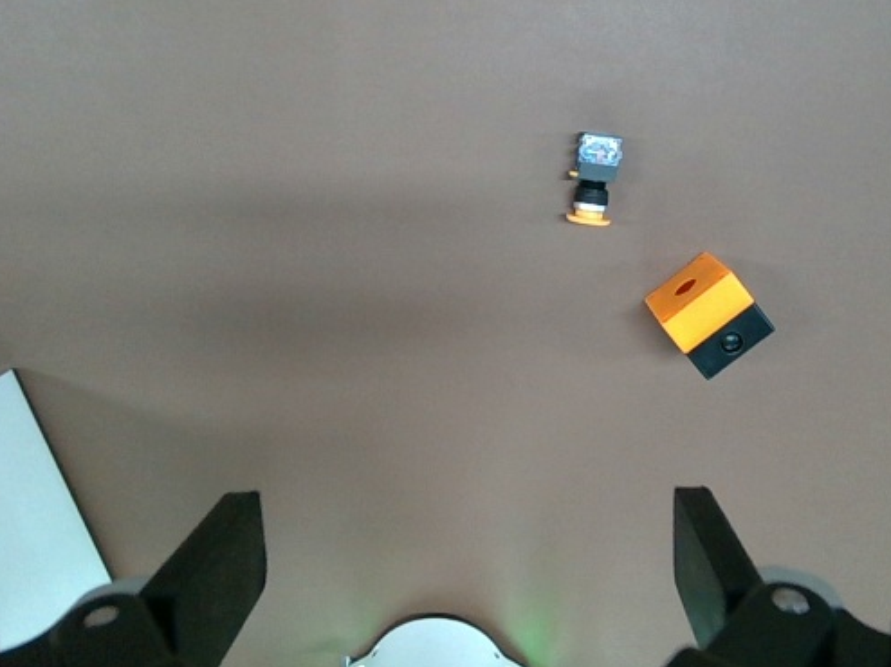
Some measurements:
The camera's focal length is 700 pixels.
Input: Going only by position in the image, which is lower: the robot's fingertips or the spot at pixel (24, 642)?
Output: the spot at pixel (24, 642)
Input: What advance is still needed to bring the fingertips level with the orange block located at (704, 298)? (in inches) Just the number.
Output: 15.7
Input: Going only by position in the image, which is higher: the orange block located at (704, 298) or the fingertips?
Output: the orange block located at (704, 298)
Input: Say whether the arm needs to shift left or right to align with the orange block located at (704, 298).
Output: right
